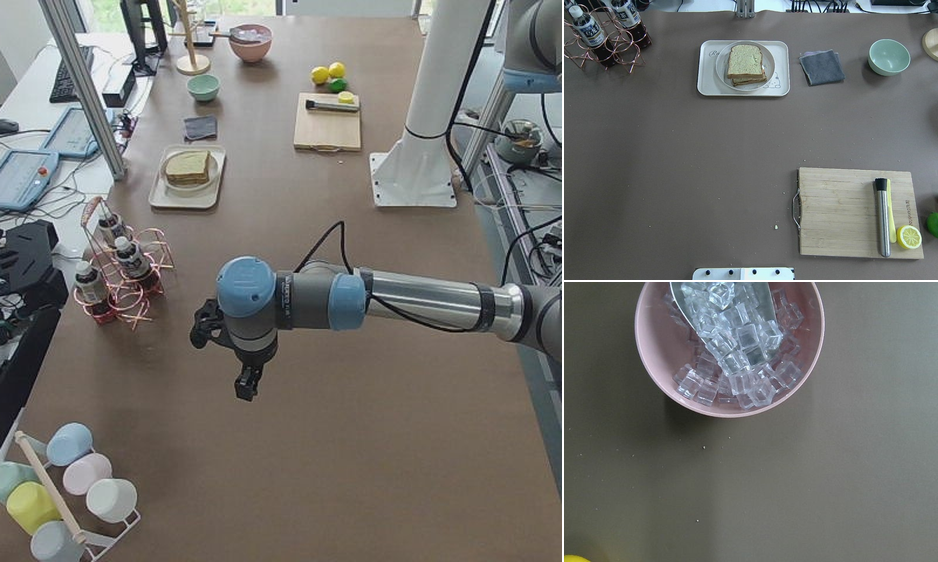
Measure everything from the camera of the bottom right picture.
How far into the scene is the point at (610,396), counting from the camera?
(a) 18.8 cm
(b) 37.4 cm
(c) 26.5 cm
(b)
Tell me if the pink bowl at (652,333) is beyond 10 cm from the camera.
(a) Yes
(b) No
(a)
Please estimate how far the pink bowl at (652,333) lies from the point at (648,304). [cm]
3.0 cm
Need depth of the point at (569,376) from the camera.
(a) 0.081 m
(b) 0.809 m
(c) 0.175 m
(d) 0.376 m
(d)
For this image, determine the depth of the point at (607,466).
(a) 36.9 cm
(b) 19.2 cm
(a)
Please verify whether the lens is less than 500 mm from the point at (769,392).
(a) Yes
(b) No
(a)
